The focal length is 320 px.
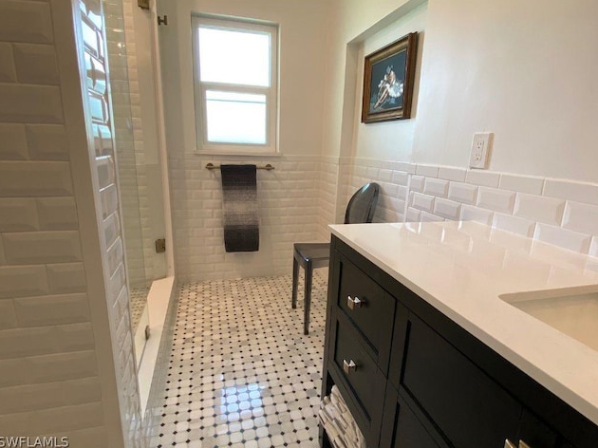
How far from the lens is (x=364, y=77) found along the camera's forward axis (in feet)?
7.37

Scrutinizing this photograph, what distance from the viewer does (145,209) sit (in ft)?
7.47

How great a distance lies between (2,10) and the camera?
586 mm

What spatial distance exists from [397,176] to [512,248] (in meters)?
1.08

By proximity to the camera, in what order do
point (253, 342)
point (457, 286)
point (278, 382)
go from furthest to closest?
point (253, 342) > point (278, 382) > point (457, 286)

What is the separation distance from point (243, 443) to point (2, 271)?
1074mm

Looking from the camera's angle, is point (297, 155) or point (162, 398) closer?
point (162, 398)

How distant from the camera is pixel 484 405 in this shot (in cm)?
53

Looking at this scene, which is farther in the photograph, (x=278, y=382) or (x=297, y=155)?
(x=297, y=155)

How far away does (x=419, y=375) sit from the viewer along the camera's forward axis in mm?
691

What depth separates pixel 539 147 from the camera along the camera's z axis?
981 mm

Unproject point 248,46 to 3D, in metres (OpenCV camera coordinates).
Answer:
(-0.40, -1.41, 2.55)

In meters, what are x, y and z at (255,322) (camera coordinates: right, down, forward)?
(-0.30, 0.67, 2.19)

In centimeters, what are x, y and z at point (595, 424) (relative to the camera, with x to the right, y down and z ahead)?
(34, 23, 37)

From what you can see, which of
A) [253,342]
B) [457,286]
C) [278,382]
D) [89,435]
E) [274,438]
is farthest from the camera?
[253,342]

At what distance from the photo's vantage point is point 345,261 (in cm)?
104

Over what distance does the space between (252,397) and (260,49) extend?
96.9 inches

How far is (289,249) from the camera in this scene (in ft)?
9.72

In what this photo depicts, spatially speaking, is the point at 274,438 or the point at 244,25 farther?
the point at 244,25

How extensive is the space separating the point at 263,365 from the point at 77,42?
5.32 ft

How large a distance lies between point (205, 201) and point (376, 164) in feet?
4.54

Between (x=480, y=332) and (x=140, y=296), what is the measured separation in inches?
71.9

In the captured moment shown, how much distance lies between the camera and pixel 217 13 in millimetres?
2334
